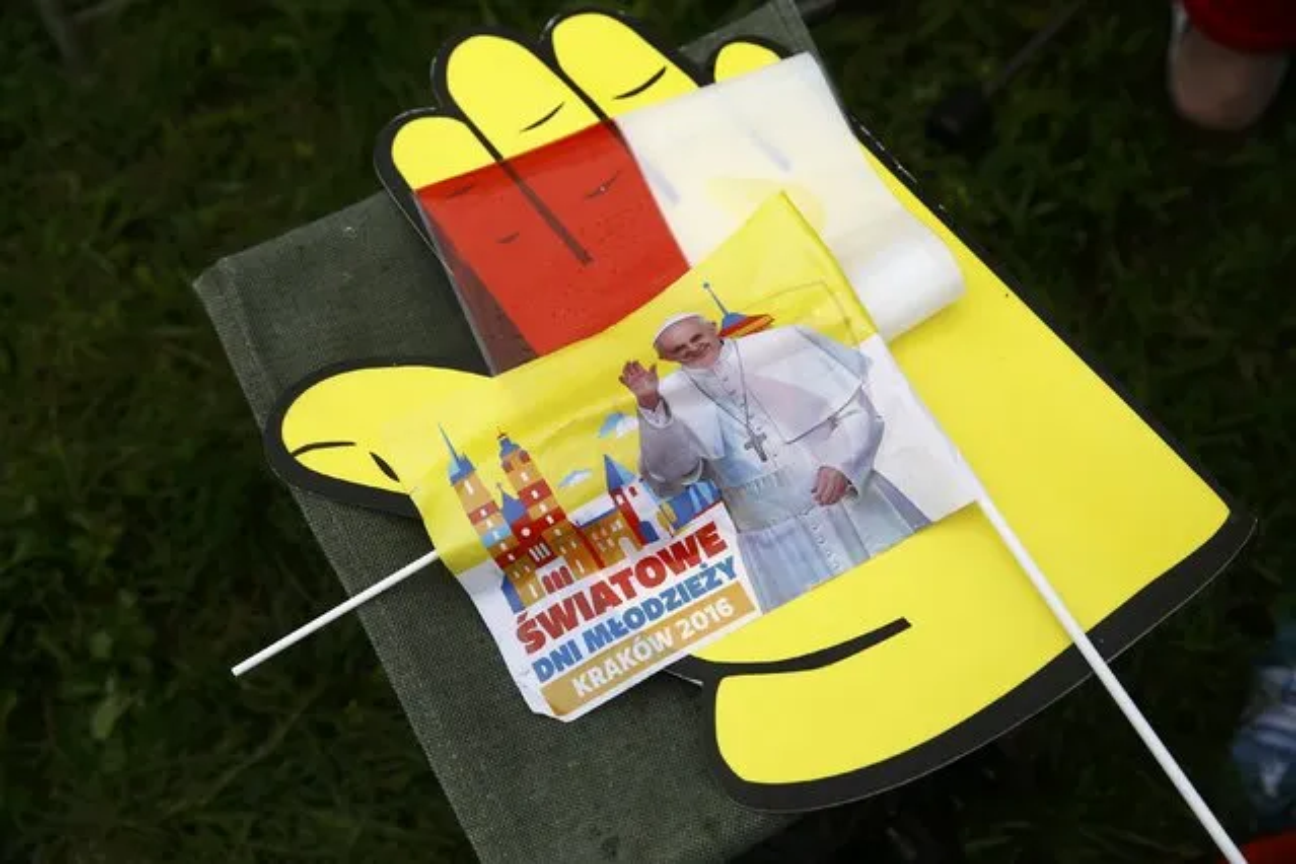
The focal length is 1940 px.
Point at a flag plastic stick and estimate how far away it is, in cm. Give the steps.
Location: (335, 613)
Edges: (234, 674), (439, 552)
Size in the image = sqrt((439 - 234)^2 + (674 - 552)^2) = 239 px
Real size: about 14.7 cm
Depth = focal length * real size / size in the image = 1940 * 14.7 / 239 = 119.3 cm
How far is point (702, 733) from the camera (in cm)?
116.6
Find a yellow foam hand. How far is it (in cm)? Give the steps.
Location: (958, 364)
Edges: (390, 136), (1120, 648)
Size in the image = sqrt((1120 - 390)^2 + (648 - 136)^2) = 892 px
Real size: about 55.2 cm
Depth = focal length * real size / size in the image = 1940 * 55.2 / 892 = 120.1 cm
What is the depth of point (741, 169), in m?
1.271
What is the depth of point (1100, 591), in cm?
117.7
